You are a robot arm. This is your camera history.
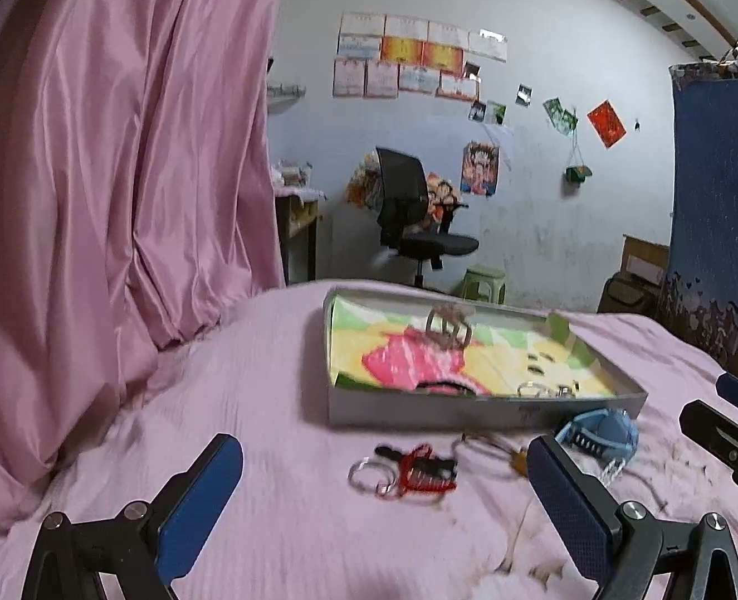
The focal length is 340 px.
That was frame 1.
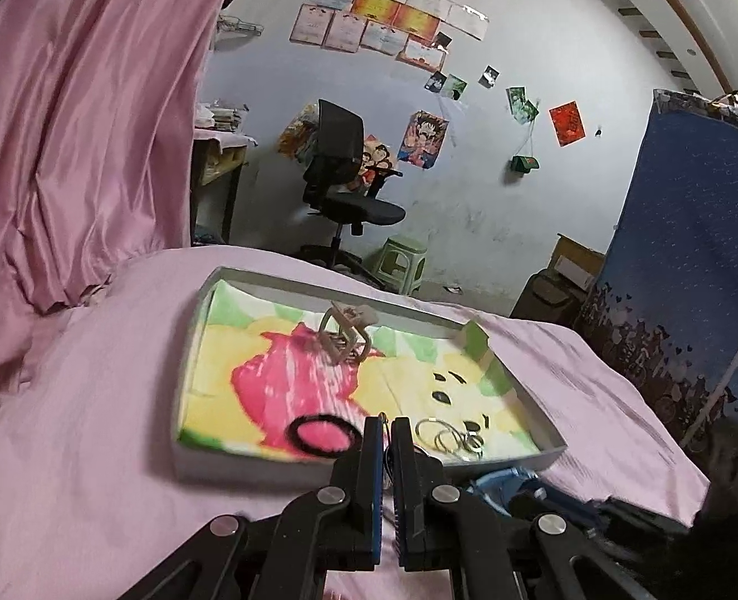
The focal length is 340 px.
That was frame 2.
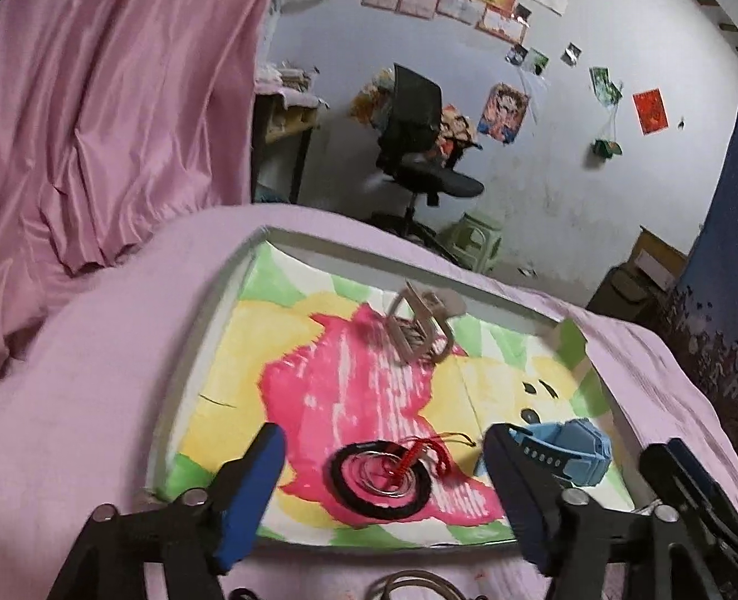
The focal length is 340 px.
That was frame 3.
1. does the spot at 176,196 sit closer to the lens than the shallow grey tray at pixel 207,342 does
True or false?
false
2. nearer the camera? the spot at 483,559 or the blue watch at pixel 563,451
The spot at 483,559 is in front.
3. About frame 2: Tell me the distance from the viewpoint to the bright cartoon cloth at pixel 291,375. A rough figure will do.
About 29 centimeters.
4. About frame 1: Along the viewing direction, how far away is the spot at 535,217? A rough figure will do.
Looks like 221 centimeters.
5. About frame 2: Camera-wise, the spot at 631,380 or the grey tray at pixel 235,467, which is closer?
the grey tray at pixel 235,467
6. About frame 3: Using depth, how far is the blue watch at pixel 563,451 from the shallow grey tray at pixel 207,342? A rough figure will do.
roughly 23 centimeters
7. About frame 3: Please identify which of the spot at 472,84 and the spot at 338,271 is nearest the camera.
The spot at 338,271 sits closer.
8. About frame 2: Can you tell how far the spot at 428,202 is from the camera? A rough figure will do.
That's 224 centimeters.
